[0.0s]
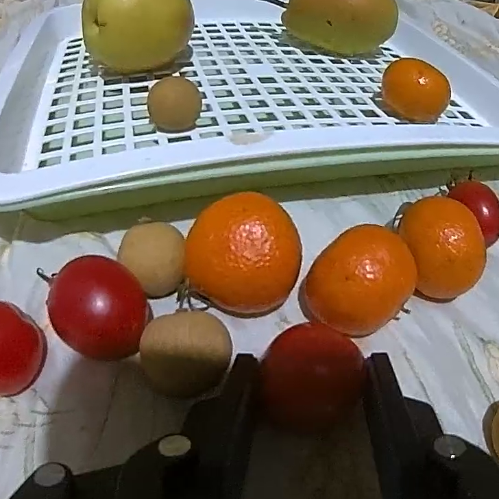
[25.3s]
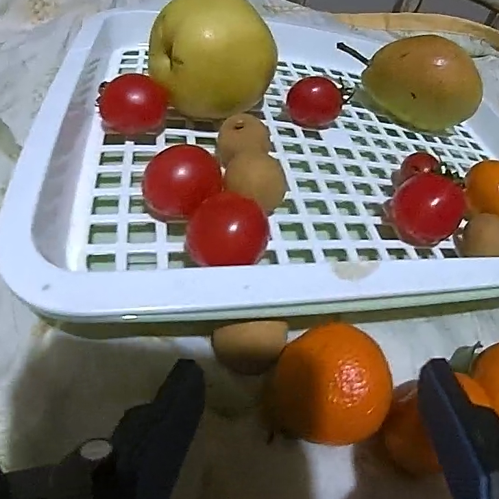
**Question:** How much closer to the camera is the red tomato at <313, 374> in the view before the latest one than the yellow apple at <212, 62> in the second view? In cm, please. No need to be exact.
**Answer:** 7 cm

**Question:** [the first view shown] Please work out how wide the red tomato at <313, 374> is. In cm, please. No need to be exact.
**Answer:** About 3 cm

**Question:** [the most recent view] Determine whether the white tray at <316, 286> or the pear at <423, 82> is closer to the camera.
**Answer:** The white tray

